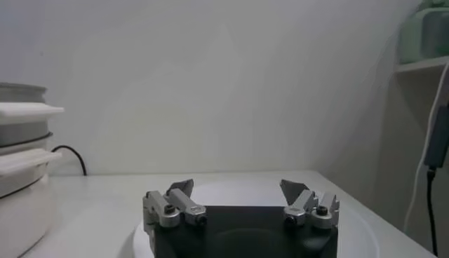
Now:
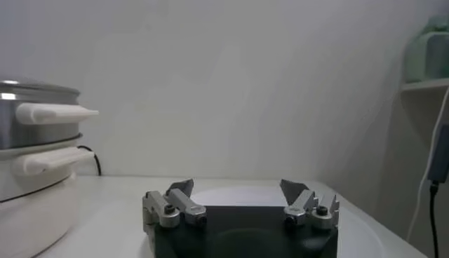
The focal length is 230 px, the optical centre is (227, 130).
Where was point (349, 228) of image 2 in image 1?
[341, 220]
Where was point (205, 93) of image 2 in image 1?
[191, 84]
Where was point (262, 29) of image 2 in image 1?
[247, 13]
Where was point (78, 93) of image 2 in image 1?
[43, 90]
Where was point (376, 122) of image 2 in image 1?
[371, 107]
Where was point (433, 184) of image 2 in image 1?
[430, 170]
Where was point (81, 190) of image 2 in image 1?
[64, 192]
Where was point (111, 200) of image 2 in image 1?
[94, 201]
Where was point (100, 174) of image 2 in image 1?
[85, 174]
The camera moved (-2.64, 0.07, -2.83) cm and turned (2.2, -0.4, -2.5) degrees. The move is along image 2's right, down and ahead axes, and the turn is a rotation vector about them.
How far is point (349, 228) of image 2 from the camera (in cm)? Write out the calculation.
Match in image 1: (341, 220)
Lens distortion: small
Corrected for the turn = (341, 220) rotated by (-2.2, 0.4, 2.5) degrees = (341, 236)
Shift in x = 341 − 349 = -8 px, too small to triangulate
Depth by eye ≈ 37.0 cm
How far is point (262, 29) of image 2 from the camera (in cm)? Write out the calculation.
Match in image 1: (247, 13)
Lens distortion: small
Corrected for the turn = (247, 13) rotated by (-2.2, 0.4, 2.5) degrees = (253, 25)
Shift in x = 253 − 262 = -9 px, too small to triangulate
Depth by eye ≈ 64.0 cm
